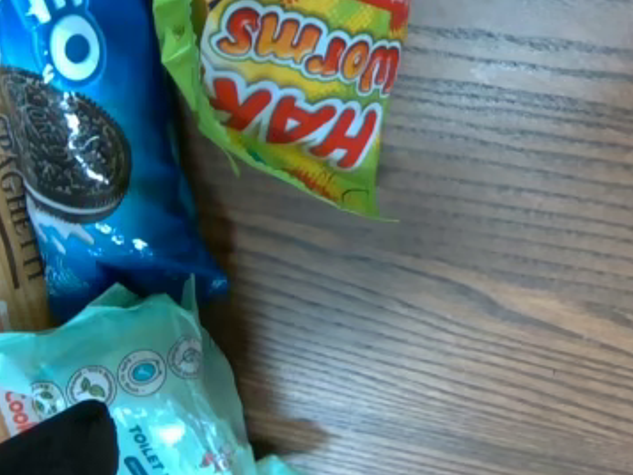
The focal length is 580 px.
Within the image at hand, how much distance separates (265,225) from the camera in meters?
0.220

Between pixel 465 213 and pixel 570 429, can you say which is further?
pixel 570 429

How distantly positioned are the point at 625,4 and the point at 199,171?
0.161 metres

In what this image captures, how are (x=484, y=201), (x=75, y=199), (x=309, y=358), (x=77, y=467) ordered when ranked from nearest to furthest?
(x=77, y=467) < (x=75, y=199) < (x=484, y=201) < (x=309, y=358)

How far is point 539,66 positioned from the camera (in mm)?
194

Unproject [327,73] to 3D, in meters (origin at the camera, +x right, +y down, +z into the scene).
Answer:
(0.003, -0.045, 0.159)

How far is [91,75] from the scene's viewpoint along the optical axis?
0.174 metres

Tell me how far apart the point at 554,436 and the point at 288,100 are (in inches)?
7.29

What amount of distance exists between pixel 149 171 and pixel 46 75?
3.7 centimetres

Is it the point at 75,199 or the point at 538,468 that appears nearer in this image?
the point at 75,199

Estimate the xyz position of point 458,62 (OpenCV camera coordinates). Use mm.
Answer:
(50, -61, 196)

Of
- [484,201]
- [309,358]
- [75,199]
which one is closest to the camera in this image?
[75,199]

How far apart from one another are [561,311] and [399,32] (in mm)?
128

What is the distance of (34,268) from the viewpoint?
208mm

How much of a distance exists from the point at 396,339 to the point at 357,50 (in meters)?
0.119

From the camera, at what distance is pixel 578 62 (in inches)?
7.55

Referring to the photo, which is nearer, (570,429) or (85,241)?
(85,241)

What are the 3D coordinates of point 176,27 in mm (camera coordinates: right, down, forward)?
(-40, -62, 178)

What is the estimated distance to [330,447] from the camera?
0.249 metres

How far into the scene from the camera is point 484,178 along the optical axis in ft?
0.681

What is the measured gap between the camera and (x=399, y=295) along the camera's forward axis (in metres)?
0.225

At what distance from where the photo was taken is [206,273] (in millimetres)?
204

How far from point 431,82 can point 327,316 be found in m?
0.098
